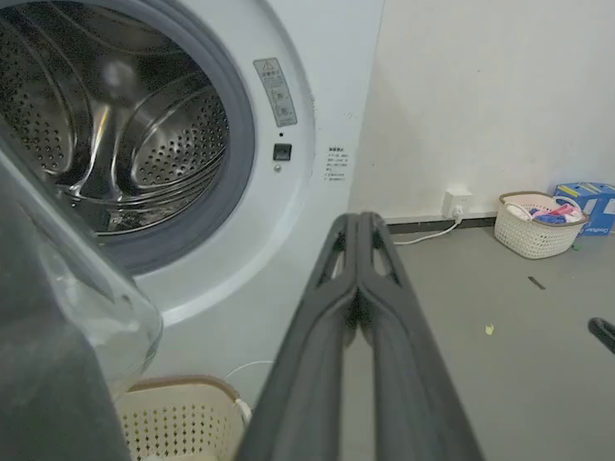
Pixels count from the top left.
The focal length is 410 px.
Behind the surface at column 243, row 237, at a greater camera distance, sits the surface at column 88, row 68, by 17 centimeters.
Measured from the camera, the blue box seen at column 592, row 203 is 136 centimeters away.
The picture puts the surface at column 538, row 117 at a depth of 126 centimeters.
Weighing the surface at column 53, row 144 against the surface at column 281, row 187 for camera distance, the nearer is the surface at column 281, row 187.
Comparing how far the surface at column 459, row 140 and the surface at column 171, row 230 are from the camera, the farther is the surface at column 459, row 140.
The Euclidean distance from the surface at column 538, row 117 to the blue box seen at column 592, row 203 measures 41 centimeters.
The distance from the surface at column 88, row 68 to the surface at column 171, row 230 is 39 centimeters.
